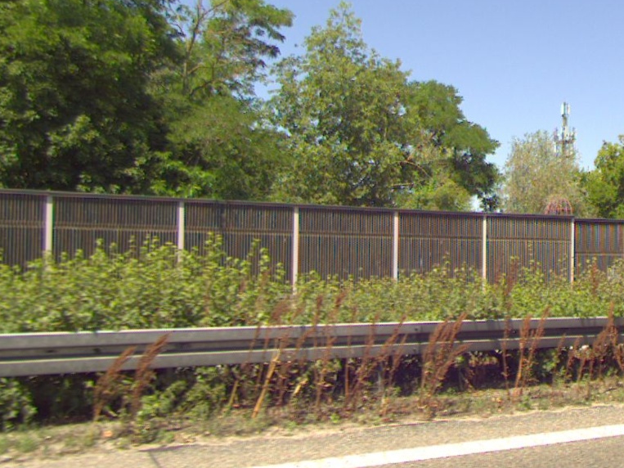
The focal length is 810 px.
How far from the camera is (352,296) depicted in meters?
8.34

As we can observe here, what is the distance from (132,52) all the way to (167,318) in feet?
87.4

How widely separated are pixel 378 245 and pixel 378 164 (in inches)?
164

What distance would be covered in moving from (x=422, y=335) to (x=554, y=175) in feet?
101

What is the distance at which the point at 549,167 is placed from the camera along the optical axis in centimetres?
3635

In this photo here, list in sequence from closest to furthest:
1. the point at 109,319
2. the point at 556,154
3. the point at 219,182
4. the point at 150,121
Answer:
the point at 109,319 < the point at 219,182 < the point at 150,121 < the point at 556,154

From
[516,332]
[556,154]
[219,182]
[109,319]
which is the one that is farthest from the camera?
[556,154]

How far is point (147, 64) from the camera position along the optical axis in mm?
38553

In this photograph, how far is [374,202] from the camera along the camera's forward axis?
30.7m

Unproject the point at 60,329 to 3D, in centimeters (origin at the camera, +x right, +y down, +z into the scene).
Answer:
(-184, 69, 648)

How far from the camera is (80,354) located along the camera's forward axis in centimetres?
664

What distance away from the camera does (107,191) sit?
27.5 metres

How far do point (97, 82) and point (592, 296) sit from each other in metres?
24.5

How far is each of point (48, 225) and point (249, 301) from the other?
20.2 metres

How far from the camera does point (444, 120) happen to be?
1577 inches

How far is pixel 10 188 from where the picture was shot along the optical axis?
26.6 meters

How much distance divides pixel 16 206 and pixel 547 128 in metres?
25.8

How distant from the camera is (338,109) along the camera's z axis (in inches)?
1373

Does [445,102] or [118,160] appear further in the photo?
[445,102]

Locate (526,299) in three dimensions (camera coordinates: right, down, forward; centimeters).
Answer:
(232, 68, 849)

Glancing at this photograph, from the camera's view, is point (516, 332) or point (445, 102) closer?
point (516, 332)

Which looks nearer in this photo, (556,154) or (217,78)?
(217,78)

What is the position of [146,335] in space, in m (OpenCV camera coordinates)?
(-1.28, 0.78, 6.77)
